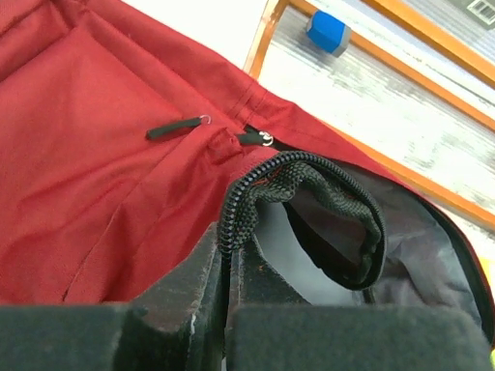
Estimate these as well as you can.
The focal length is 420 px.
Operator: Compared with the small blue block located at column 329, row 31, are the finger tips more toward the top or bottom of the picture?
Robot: Bottom.
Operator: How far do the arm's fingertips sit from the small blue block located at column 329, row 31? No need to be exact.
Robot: 43 cm.
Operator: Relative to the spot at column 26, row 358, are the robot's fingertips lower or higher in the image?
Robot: Higher.
